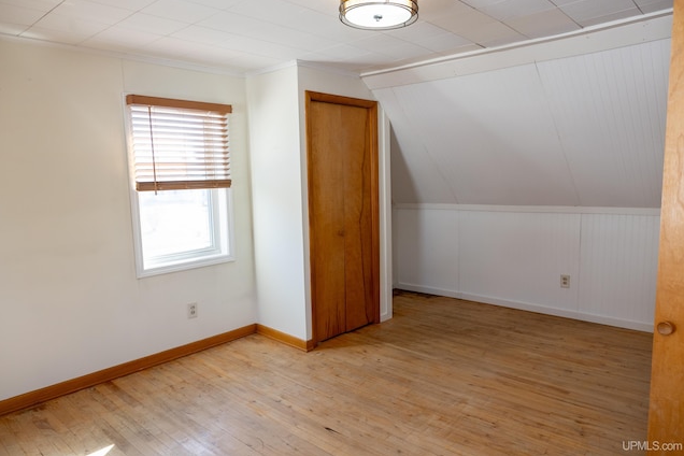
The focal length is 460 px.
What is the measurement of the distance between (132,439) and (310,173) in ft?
6.55

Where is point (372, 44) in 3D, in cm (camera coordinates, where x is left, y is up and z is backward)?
(-19, 113, -281)

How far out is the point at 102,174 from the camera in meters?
2.94

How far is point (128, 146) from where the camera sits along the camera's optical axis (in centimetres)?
304

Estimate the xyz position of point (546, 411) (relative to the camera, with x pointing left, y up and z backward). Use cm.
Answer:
(-113, -101, -254)

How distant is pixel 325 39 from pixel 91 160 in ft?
5.38

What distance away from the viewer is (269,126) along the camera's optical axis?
3.50 meters

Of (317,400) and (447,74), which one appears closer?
(317,400)

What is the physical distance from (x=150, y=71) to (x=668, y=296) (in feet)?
10.3

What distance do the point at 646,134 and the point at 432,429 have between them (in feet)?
7.86

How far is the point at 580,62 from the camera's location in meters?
2.82

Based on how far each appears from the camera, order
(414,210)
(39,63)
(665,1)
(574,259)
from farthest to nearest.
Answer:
(414,210) > (574,259) > (39,63) > (665,1)

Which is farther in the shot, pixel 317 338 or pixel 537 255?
pixel 537 255

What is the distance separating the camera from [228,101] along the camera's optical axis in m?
3.55

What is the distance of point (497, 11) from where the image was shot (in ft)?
7.52

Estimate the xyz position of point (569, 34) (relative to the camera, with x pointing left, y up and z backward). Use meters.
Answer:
(-1.33, 1.13, -2.67)

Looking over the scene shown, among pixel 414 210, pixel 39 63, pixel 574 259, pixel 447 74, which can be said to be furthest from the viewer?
pixel 414 210

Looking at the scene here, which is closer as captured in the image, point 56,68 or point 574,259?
point 56,68

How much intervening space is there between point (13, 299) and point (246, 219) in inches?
64.7

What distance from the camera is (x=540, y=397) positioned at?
2695mm

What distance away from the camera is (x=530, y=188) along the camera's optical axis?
4.04 metres

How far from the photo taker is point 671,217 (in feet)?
5.15

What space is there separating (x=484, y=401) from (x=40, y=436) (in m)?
2.44
